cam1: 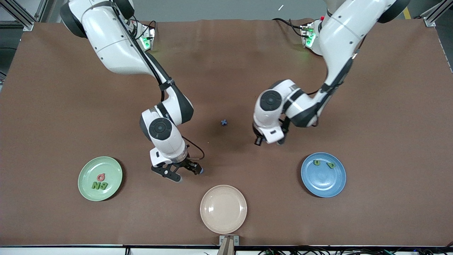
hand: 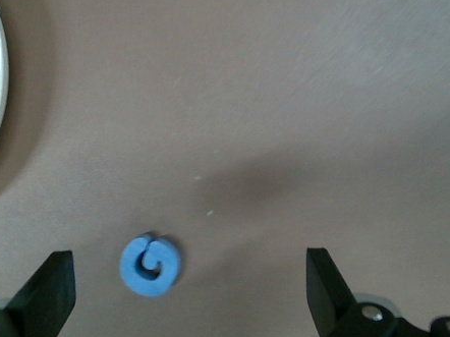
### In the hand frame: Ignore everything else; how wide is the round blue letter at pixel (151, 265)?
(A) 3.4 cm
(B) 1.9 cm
A

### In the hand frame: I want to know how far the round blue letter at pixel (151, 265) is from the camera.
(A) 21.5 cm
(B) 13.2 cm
A

